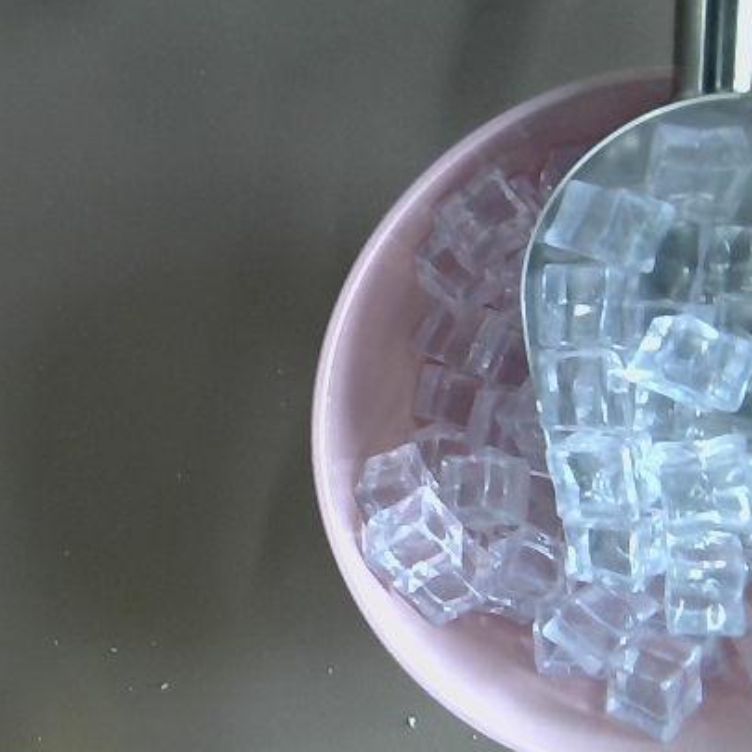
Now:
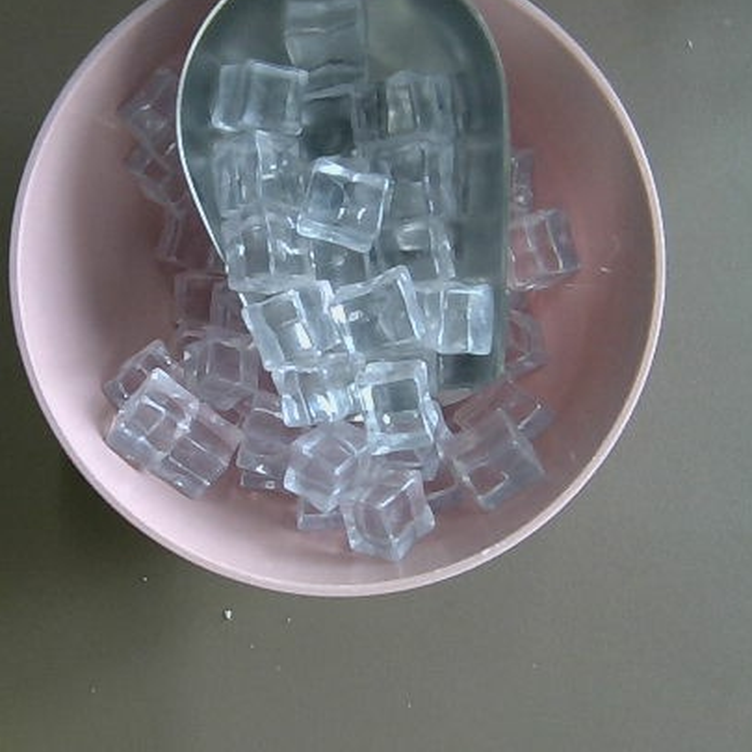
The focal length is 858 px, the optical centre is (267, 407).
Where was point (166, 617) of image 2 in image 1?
[344, 713]
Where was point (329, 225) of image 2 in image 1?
[664, 378]
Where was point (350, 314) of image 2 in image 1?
[668, 478]
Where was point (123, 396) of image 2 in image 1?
[373, 503]
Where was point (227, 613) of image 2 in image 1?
[410, 720]
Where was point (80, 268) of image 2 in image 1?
[356, 361]
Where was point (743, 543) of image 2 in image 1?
out of view
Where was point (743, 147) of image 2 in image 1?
out of view
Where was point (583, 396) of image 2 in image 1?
out of view
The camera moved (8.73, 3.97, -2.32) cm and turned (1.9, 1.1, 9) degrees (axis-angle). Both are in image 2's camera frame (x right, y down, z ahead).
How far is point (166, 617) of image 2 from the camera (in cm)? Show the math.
Match in image 1: (344, 713)
Lens distortion: small
With the camera's turn undone = (344, 713) rotated by (-1.9, -1.1, -9) degrees = (378, 730)
Shift in x = 378 - 166 = 212 px
Pixels from centre = 378 - 267 = 111 px
Depth = (focal length * move right - pixels from centre * move ahead) / shift = (858 * 8.73 - 111 * (-2.32)) / 212 = (7490.34 - (-257.52)) / 212 = 7747.86 / 212 = 36.5 cm
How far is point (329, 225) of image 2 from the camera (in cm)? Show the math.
Match in image 1: (664, 378)
Lens distortion: small
With the camera's turn undone = (664, 378) rotated by (-1.9, -1.1, -9) degrees = (636, 347)
Shift in x = 636 - 329 = 307 px
Pixels from centre = 636 - 267 = 369 px
Depth = (focal length * move right - pixels from centre * move ahead) / shift = (858 * 8.73 - 369 * (-2.32)) / 307 = (7490.34 - (-856.08)) / 307 = 8346.42 / 307 = 27.2 cm
